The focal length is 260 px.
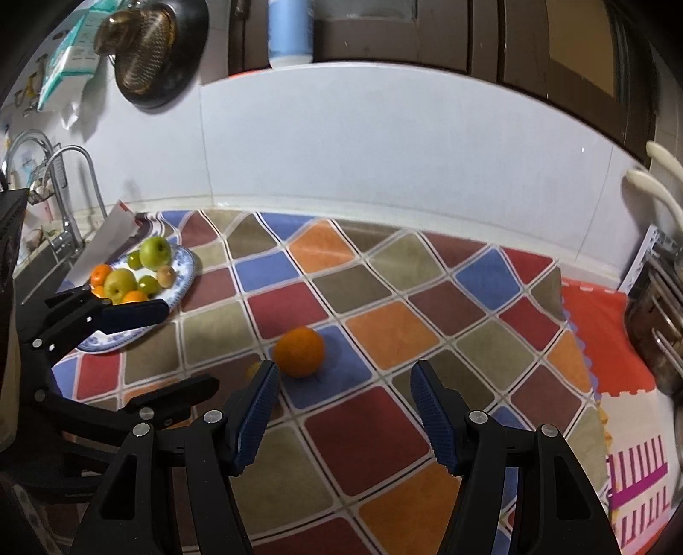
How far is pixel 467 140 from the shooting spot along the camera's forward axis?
24.6cm

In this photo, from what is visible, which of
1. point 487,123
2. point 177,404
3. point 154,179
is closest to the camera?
point 177,404

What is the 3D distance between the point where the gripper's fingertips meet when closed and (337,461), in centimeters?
8.0

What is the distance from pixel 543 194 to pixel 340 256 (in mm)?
289

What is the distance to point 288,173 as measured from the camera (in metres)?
0.324

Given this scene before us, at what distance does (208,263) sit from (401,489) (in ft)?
1.107

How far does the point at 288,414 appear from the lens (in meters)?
0.177

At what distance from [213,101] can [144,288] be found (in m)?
0.272

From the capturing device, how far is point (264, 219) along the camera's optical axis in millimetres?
339

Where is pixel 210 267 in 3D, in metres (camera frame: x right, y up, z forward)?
(-0.179, 0.036, 0.316)

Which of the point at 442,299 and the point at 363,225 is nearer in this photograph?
the point at 442,299

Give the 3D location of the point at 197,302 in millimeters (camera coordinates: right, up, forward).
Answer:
(-167, -9, 264)

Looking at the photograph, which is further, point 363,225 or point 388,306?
point 363,225

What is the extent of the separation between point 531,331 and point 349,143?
307mm

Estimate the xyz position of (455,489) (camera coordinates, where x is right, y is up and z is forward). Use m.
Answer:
(0.075, -0.133, 0.132)

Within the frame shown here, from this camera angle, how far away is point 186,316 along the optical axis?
0.809 feet

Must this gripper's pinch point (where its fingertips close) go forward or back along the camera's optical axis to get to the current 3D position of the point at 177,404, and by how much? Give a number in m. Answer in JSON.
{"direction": "back", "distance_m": 0.028}

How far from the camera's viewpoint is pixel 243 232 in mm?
353

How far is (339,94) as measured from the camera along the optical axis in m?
0.244

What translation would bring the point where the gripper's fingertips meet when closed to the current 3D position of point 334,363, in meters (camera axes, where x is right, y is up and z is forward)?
(-0.010, -0.022, 0.086)

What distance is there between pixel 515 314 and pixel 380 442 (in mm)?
215

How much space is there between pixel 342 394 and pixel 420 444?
2.80 inches

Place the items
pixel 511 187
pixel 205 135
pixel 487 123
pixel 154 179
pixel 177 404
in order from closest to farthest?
pixel 177 404 < pixel 487 123 < pixel 511 187 < pixel 205 135 < pixel 154 179

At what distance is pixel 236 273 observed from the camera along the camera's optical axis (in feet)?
1.005

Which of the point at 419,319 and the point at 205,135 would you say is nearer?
the point at 419,319

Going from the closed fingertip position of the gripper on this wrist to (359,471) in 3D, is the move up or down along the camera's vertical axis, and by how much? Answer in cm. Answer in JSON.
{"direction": "down", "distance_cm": 8.2}

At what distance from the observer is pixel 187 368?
0.654 feet
